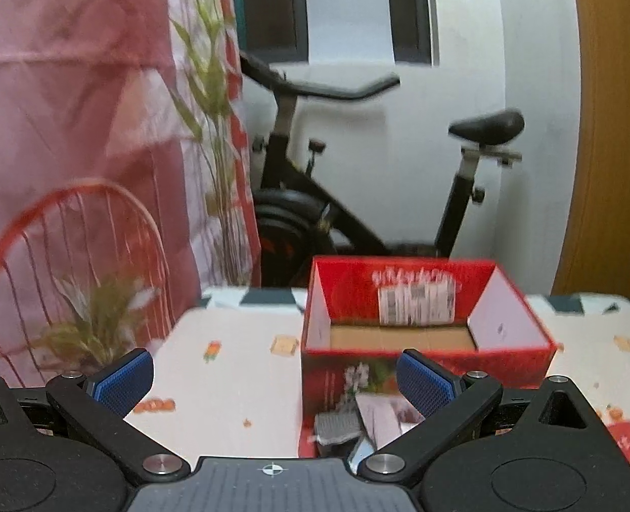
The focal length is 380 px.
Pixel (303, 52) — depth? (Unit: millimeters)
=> Close to 1338 millimeters.
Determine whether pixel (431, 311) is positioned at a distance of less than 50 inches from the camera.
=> Yes.
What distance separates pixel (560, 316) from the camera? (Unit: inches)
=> I'd say 25.3 inches.
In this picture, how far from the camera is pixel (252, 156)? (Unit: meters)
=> About 1.150 meters.
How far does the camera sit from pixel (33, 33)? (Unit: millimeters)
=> Its depth is about 242 millimeters.
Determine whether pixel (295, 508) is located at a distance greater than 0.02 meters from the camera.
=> Yes.
